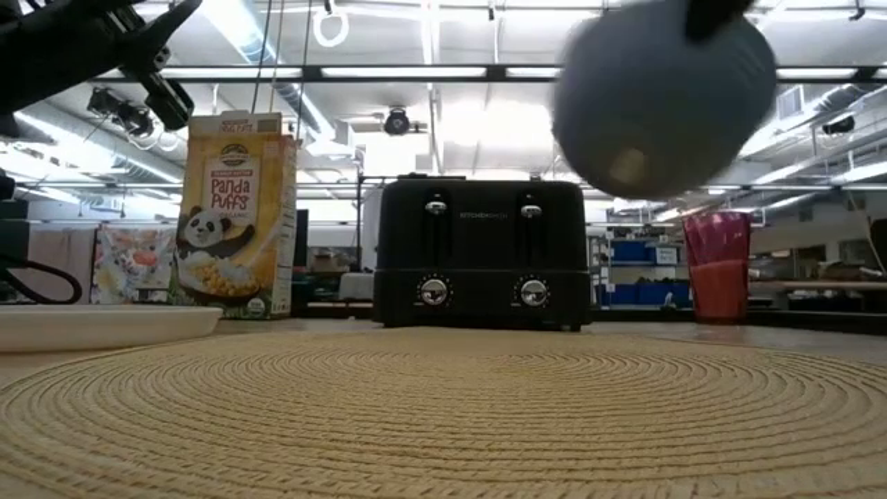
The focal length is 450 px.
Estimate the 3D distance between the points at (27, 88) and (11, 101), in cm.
2.1
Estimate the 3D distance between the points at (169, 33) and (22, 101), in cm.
14.0
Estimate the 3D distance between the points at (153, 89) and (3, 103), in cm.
11.1
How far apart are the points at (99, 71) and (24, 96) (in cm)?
6.2
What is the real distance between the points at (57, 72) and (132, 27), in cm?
9.7
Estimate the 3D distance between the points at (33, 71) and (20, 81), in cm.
1.5
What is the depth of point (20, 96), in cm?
38.0
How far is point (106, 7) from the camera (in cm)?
35.4
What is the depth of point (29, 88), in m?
0.377
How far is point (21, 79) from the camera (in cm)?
36.9
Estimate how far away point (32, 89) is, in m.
0.379
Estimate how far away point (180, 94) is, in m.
0.456
